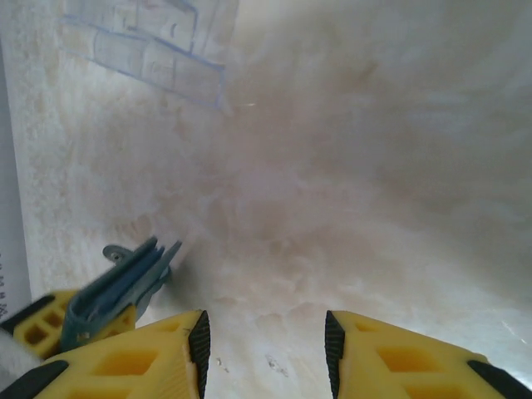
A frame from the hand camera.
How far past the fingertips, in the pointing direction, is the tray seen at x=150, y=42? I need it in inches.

7.7 in

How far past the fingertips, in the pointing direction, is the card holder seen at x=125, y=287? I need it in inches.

3.0 in

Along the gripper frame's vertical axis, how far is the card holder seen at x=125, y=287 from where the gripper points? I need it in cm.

5.0 cm down

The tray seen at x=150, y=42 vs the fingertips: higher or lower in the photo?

higher

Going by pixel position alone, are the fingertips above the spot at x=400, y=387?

yes

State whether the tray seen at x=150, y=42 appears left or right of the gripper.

left

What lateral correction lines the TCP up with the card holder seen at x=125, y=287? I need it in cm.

7.9 cm to the left

